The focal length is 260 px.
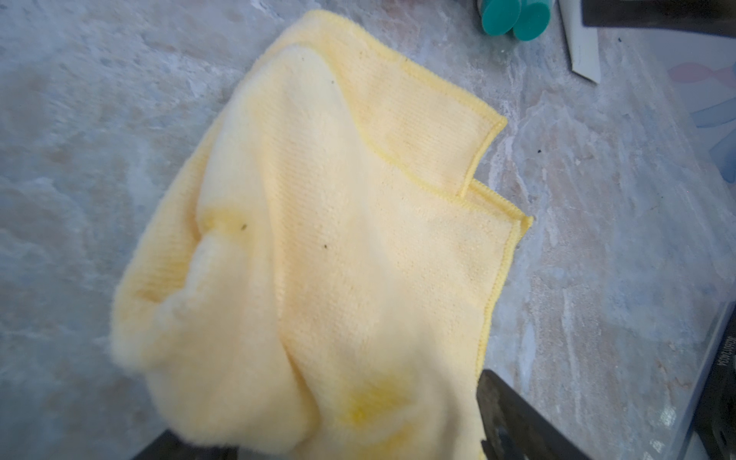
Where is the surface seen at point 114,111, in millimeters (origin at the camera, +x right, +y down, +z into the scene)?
(-99, -44, 102)

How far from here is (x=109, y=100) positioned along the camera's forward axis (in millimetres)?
102

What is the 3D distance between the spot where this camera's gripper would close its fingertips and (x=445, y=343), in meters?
0.04

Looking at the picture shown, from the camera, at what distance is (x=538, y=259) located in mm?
177

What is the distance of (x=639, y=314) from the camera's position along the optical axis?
0.21 m

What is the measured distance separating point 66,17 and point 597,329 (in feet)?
1.09

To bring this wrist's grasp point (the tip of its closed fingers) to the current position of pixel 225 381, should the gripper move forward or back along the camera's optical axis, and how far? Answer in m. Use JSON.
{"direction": "back", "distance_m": 0.033}

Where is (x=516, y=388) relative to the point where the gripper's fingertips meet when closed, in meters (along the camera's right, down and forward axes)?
(0.087, 0.033, 0.051)

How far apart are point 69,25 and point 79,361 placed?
121 mm

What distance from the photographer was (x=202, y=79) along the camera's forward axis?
118mm

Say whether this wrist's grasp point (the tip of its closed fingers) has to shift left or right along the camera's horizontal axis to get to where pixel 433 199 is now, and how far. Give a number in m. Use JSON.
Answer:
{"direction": "right", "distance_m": 0.038}

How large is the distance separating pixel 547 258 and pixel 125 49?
0.26m

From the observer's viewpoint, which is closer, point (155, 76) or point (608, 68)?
point (155, 76)

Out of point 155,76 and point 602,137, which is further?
point 602,137

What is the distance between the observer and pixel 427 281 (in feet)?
0.40

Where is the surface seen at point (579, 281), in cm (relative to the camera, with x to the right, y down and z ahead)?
(15.9, 3.4, 19.0)

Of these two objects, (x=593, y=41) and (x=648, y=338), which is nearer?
(x=648, y=338)

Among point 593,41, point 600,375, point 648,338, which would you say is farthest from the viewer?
point 593,41

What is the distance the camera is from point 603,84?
281mm

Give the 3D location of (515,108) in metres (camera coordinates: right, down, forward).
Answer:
(0.121, -0.092, 0.205)

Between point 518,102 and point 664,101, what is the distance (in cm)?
30.4

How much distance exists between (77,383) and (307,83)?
0.12 m

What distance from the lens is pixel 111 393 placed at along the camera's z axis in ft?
0.28

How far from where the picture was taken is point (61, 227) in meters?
0.09

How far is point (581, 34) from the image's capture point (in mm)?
270

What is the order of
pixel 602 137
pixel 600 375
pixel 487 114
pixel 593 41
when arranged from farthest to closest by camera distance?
pixel 593 41
pixel 602 137
pixel 600 375
pixel 487 114

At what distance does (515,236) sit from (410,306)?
0.294 ft
